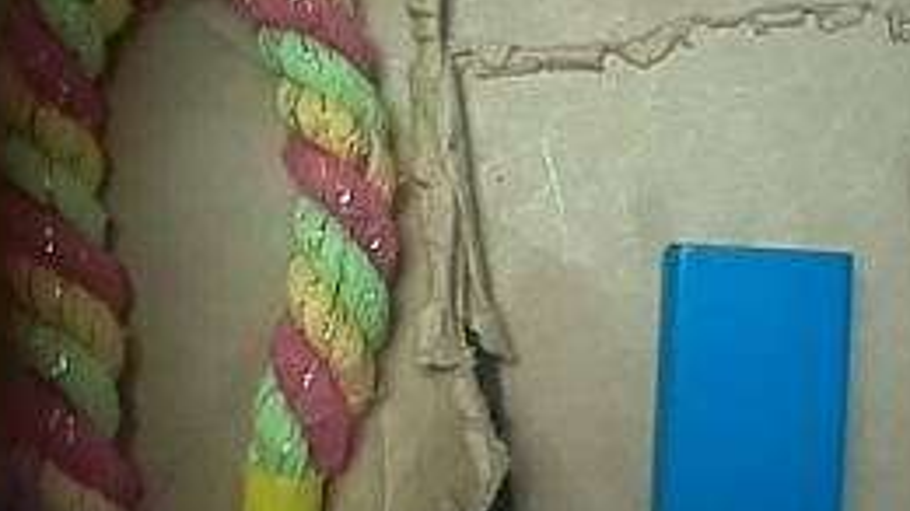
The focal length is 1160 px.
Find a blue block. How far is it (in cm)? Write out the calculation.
Location: (750, 407)
Edge pixels: (655, 438), (844, 445)
Size in pixels = sqrt((844 - 655)^2 + (445 - 438)^2) = 189 px
Real size ≈ 2.9 cm
Distance from the camera = focal length * real size / size in pixels = 1160 * 2.9 / 189 = 17.8 cm
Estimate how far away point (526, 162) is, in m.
0.195
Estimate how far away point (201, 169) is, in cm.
19.5
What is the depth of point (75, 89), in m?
0.188
